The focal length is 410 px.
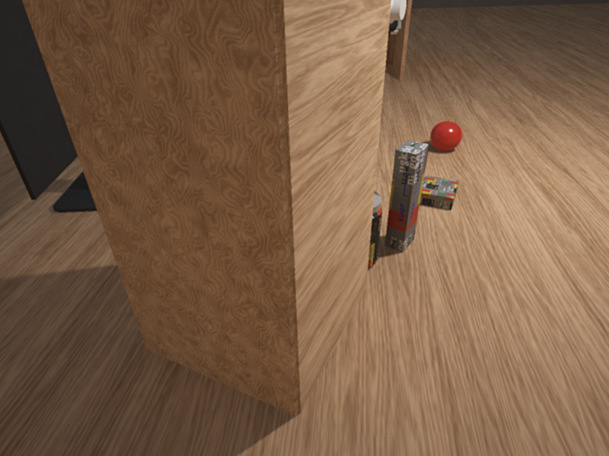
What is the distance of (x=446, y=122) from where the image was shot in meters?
1.088

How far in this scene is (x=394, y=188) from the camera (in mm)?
698

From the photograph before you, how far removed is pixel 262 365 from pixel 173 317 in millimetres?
126

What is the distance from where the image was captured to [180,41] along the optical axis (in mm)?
288

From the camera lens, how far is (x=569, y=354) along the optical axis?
561mm

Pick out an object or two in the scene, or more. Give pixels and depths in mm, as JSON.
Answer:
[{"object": "box", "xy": [439, 192], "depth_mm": 874}]

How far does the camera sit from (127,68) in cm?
32.2

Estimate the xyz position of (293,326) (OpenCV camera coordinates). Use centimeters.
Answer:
(-1.1, 9.9, 41.0)

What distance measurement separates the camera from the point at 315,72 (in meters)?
0.314

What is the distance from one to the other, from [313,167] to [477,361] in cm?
37.6

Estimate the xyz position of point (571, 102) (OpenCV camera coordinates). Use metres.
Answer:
(0.896, -0.420, 1.420)

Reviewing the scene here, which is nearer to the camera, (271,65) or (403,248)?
(271,65)

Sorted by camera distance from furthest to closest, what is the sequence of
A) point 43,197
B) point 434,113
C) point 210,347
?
point 434,113
point 43,197
point 210,347

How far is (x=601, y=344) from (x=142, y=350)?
63.5 cm

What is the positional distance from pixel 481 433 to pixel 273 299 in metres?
0.294

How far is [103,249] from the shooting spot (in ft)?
2.545

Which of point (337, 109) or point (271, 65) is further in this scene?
point (337, 109)

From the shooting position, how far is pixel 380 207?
665 millimetres
